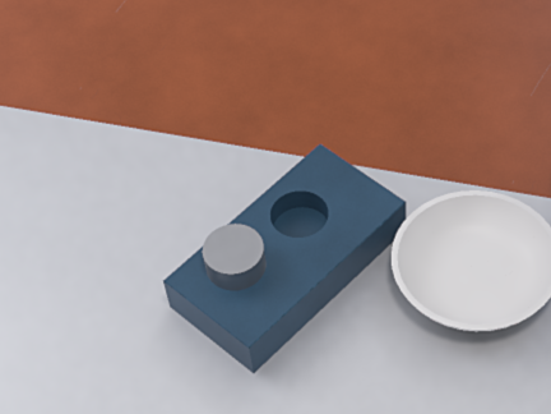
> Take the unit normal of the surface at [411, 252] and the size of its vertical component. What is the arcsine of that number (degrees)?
approx. 43°
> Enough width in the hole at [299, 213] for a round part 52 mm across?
no
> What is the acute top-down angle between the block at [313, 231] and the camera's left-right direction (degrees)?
approx. 46°
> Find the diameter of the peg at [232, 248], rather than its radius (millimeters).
approx. 30 mm
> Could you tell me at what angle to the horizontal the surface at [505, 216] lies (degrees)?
approx. 51°
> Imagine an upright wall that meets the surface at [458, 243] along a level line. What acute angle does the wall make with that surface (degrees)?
approx. 87°
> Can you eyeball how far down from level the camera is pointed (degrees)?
approx. 52°
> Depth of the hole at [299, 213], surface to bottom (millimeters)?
approx. 14 mm
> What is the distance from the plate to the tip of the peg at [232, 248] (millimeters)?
approx. 14 mm
